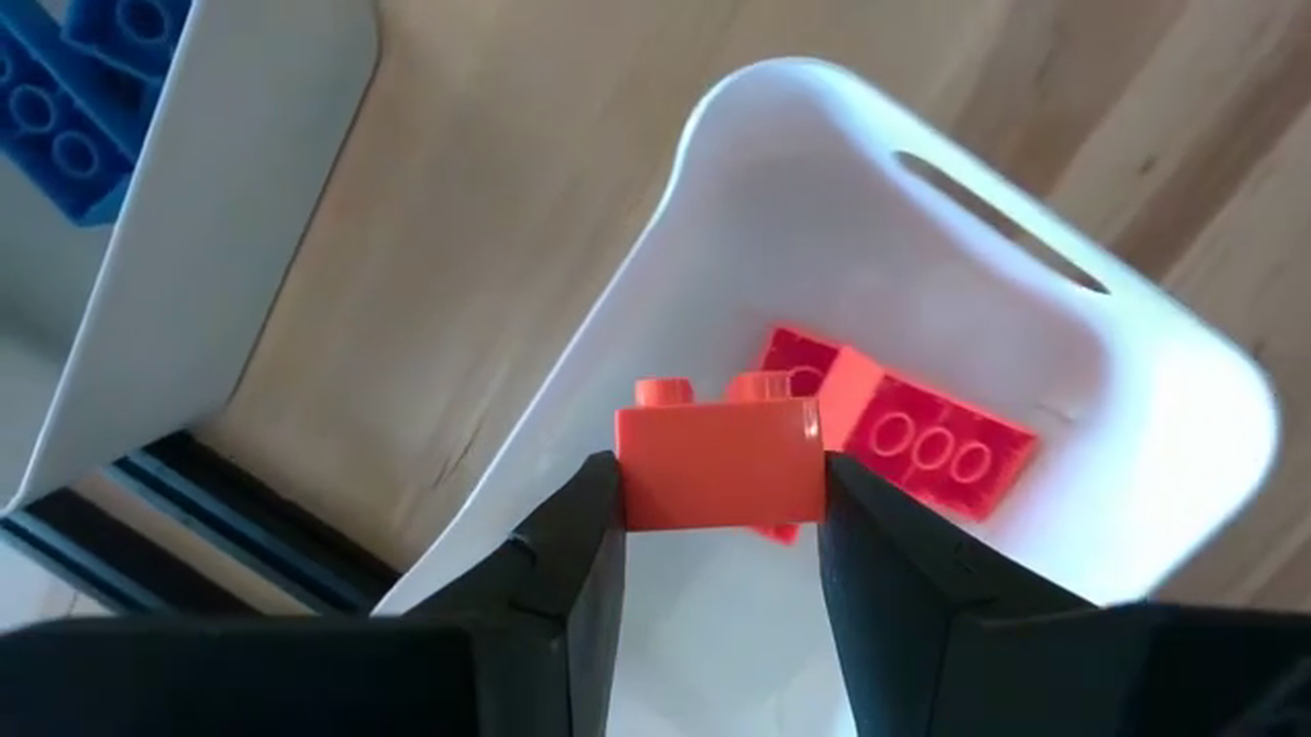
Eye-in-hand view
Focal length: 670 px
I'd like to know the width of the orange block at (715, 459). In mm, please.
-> 18 millimeters
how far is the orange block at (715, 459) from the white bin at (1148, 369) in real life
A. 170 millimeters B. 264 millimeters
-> A. 170 millimeters
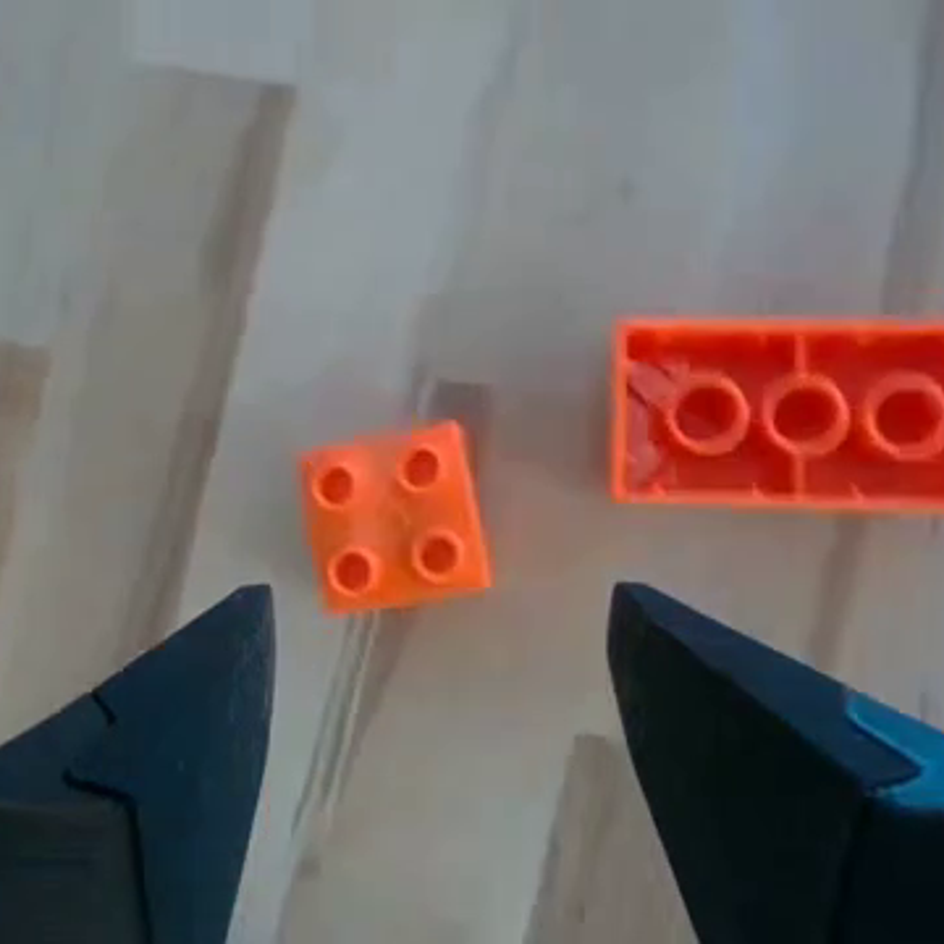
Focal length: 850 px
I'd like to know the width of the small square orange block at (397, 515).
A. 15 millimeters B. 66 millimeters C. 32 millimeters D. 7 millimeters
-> C. 32 millimeters
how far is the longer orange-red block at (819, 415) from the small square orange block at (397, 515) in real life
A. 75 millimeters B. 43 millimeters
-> A. 75 millimeters
